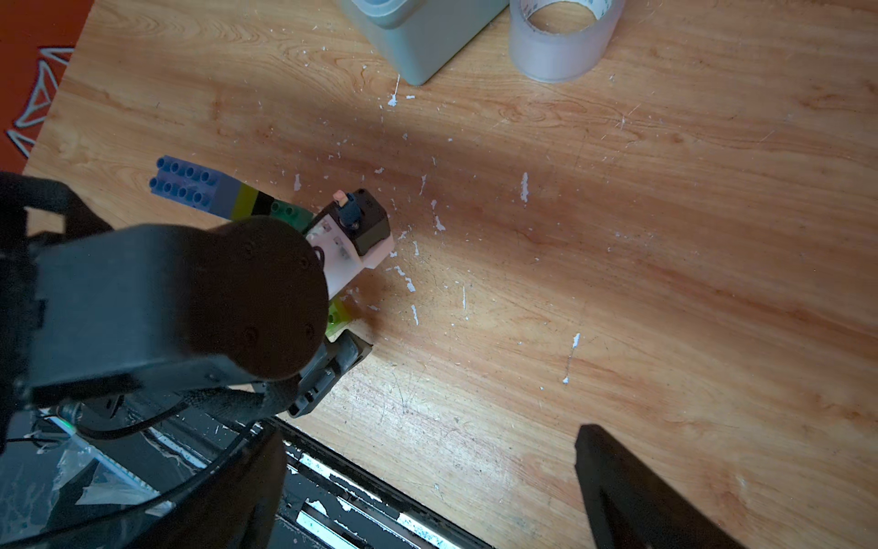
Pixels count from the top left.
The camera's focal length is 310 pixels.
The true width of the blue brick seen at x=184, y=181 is 0.031m.
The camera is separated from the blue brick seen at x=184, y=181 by 0.244m.
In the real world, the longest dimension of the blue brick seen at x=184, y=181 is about 0.065m.
